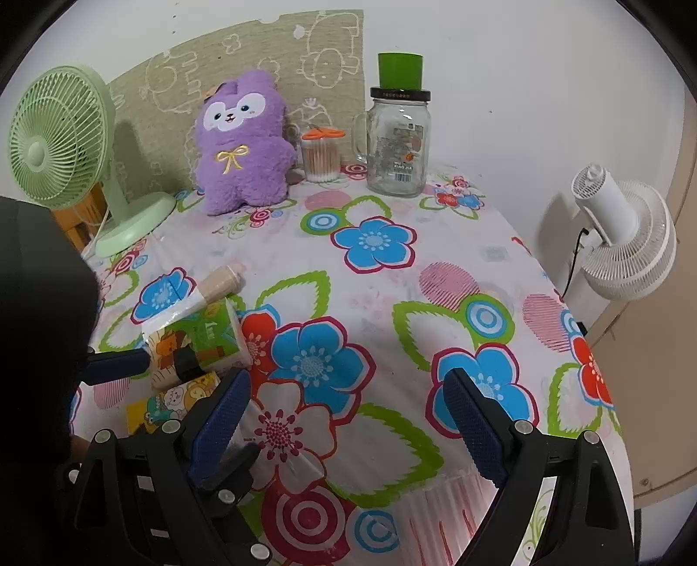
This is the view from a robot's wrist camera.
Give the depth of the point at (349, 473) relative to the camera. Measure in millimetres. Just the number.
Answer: 123
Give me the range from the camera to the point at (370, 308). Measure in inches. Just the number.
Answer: 7.9
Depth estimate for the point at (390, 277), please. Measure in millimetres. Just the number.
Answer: 223
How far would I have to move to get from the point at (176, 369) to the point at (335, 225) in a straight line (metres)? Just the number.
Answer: 0.211
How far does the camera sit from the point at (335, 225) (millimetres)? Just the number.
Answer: 283
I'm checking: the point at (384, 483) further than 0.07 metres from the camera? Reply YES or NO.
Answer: YES
